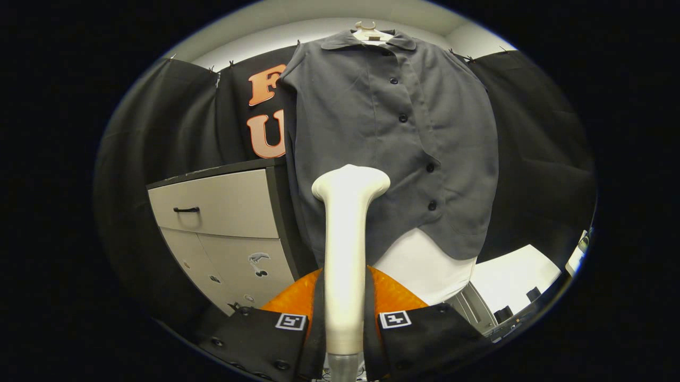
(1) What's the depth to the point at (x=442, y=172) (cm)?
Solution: 30.0 centimetres
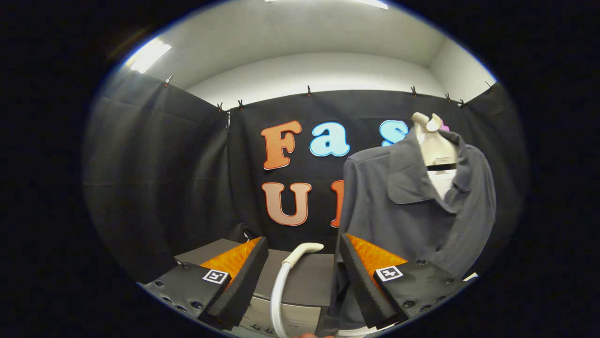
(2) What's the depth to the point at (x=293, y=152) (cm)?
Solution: 110.9 centimetres
